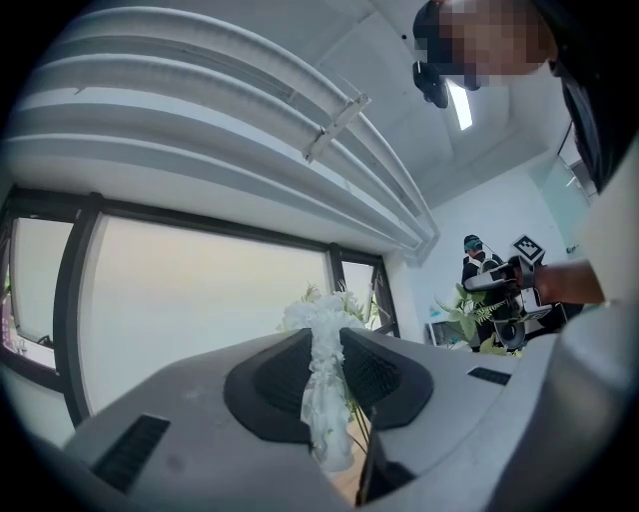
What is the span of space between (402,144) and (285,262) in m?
2.176

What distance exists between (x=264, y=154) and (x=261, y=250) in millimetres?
552

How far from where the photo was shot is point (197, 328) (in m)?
0.547

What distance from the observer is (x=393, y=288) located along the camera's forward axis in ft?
5.411

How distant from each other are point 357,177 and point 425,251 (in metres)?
1.907

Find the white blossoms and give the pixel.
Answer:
[325,384]

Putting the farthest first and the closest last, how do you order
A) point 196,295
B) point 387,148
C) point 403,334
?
point 403,334 > point 387,148 > point 196,295

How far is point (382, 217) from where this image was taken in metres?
1.325

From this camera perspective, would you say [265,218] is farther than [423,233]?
No

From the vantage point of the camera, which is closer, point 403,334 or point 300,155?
point 300,155

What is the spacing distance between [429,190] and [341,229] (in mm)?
2219

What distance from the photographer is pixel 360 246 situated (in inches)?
56.14

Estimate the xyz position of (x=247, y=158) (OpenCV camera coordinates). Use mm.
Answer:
(-356, -474, 625)

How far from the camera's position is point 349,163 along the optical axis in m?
0.756

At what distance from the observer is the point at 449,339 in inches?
50.13

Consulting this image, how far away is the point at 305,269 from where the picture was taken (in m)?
1.098

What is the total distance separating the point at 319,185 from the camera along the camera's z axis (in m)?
0.901

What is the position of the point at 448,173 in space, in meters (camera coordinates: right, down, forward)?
(2.159, -1.365, 1.883)
